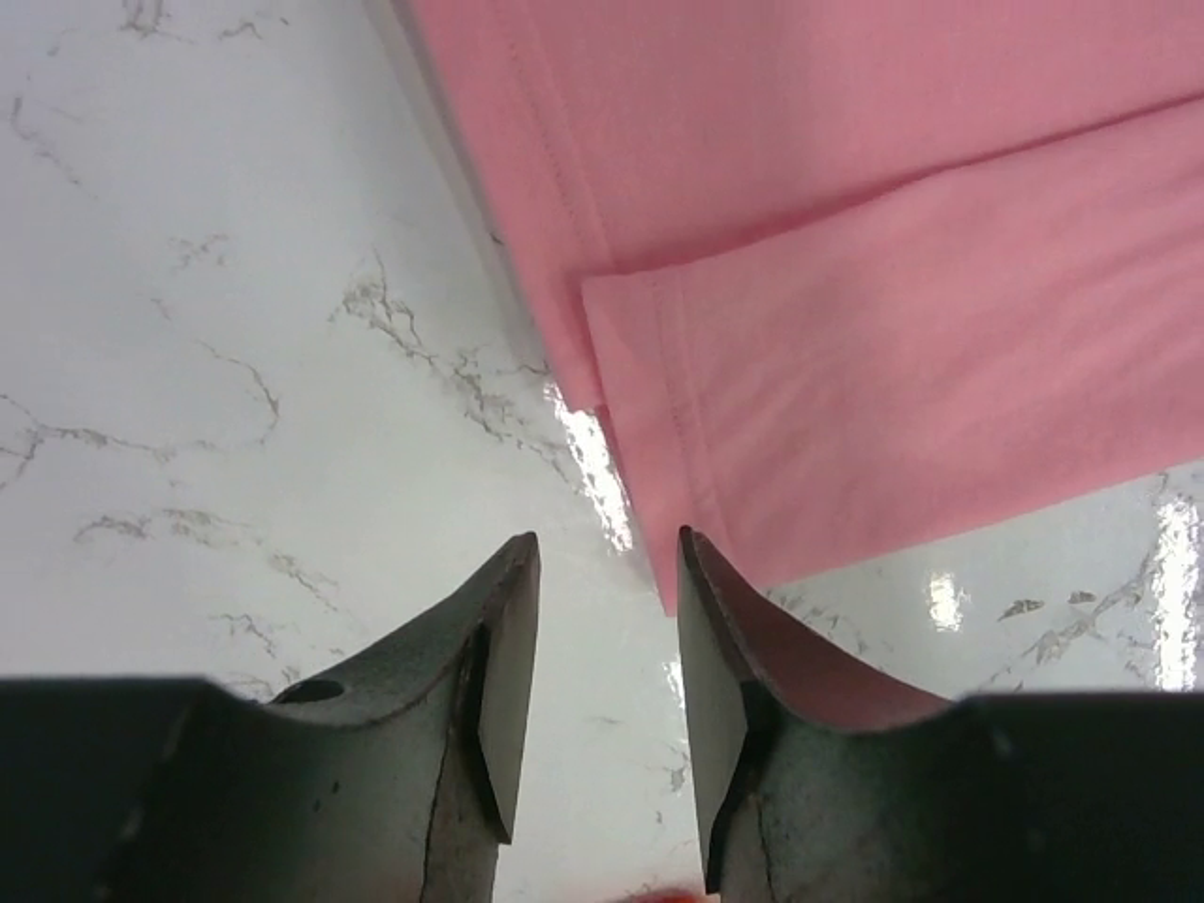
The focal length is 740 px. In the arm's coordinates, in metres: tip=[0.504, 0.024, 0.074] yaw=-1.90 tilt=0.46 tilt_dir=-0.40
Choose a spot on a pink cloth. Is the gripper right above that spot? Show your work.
Pink cloth: at (964, 352)
Spot straight below the gripper: (599, 434)
Gap right in the picture ≈ 0.099 m
Gap up in the picture ≈ 0.022 m
Picture right, in the arm's axes = (cos(yaw), sin(yaw)) = (cos(-1.90), sin(-1.90)) = (-0.323, -0.946)
Picture up, in the arm's axes = (-sin(yaw), cos(yaw)) = (0.946, -0.323)
Move = gap right · picture right + gap up · picture up = 0.099 · (-0.323, -0.946) + 0.022 · (0.946, -0.323) = (-0.011, -0.101) m
Goal = tip + move = (0.504, 0.024) + (-0.011, -0.101) = (0.493, -0.077) m
Length of the move = √((-0.011)² + (-0.101)²) = 0.102 m
Lined up (within 0.02 m)? 0.102 ≥ 0.02, so no
